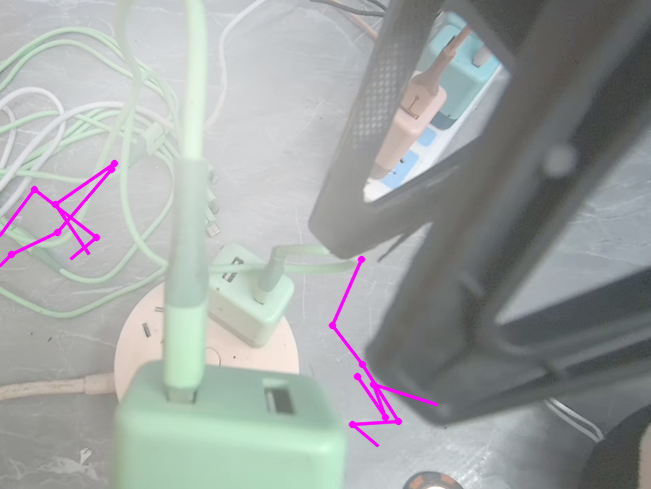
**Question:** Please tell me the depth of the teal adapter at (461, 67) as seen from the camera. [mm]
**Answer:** around 289 mm

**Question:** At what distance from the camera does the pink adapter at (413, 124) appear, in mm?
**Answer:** around 258 mm

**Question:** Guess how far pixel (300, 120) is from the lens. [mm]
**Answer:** around 340 mm

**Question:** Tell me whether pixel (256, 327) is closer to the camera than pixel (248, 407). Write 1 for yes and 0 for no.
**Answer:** 0

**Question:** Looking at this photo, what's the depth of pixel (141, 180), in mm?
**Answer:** around 284 mm

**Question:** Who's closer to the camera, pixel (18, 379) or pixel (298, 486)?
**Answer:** pixel (298, 486)

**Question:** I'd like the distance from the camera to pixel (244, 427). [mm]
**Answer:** around 67 mm

